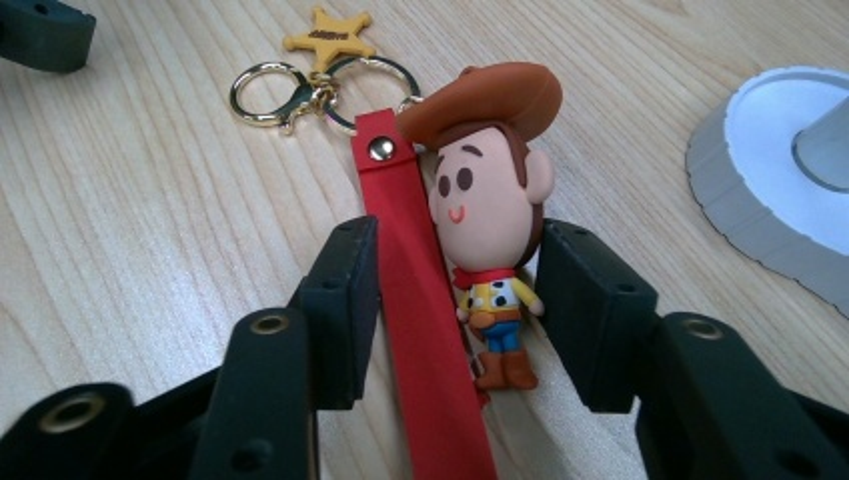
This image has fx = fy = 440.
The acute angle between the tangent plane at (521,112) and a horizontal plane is 77°.
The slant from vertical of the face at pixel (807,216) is 84°.
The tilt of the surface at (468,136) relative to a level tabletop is 29°.
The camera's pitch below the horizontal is 67°.
